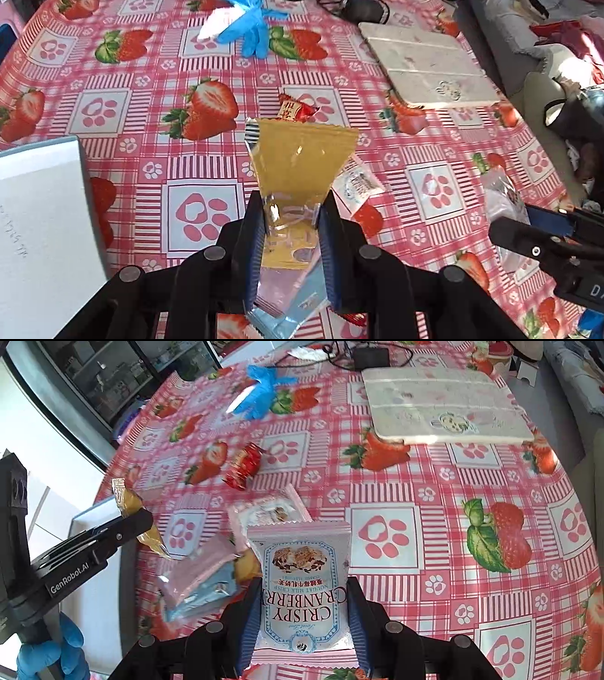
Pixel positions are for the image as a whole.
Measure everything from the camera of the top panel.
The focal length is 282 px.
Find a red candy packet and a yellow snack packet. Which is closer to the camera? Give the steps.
Red candy packet: at (295, 110), depth ≈ 27.4 cm
Yellow snack packet: at (302, 164), depth ≈ 9.9 cm
Comparison: 9.9 < 27.4
Closer: yellow snack packet
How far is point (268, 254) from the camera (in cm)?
12.6
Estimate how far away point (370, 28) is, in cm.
43.4
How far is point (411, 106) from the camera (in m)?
0.35
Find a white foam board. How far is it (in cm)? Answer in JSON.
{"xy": [430, 69], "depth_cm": 40.5}
